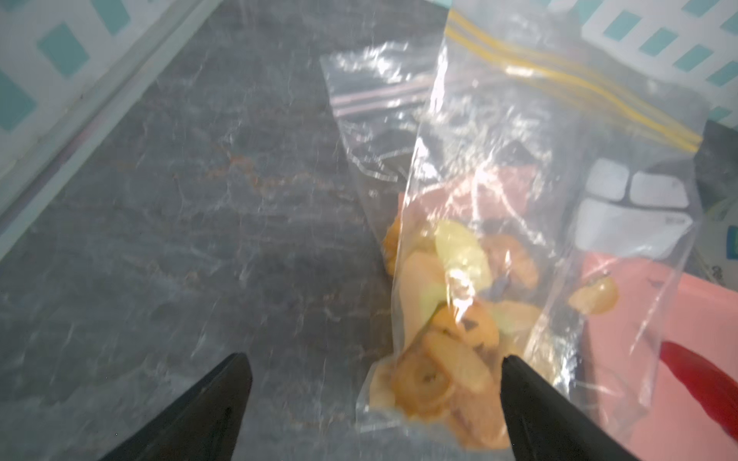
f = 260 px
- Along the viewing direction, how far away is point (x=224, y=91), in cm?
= 21.0
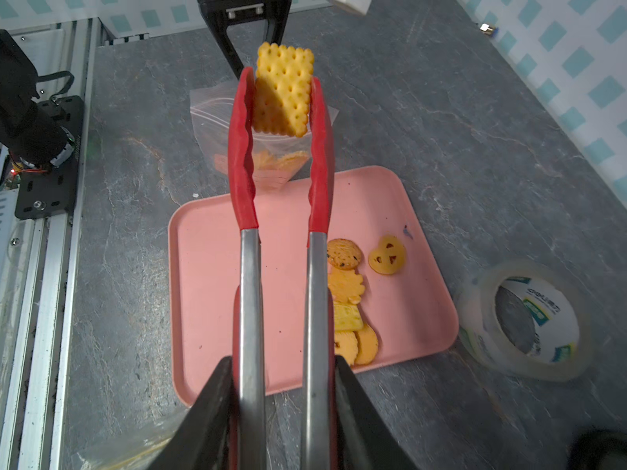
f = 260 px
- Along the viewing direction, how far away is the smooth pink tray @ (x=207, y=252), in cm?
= 31.4
